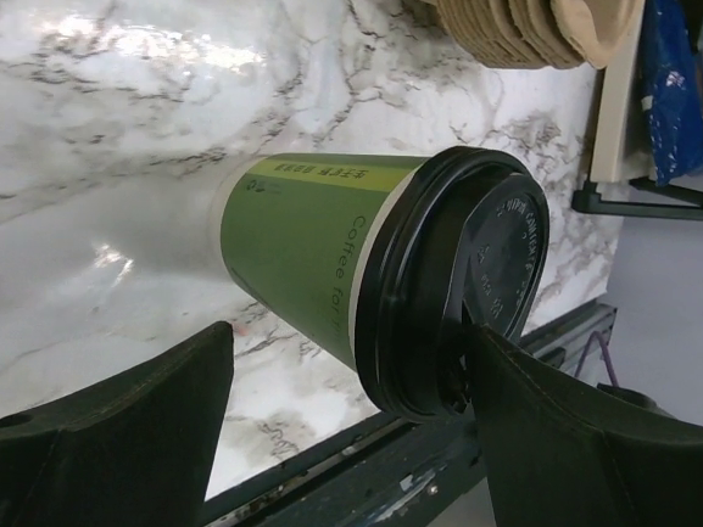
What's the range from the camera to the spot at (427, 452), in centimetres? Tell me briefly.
From where the picture was taken, the spot at (427, 452) is about 40.8 centimetres away.

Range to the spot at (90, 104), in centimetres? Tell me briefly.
The spot at (90, 104) sits 16.0 centimetres from the camera.

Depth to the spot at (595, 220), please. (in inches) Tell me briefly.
From where the picture was taken, the spot at (595, 220) is about 22.7 inches away.

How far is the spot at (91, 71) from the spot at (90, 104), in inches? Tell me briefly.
The spot at (91, 71) and the spot at (90, 104) are 0.4 inches apart.

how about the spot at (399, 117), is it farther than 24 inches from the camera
no

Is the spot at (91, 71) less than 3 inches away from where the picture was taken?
no

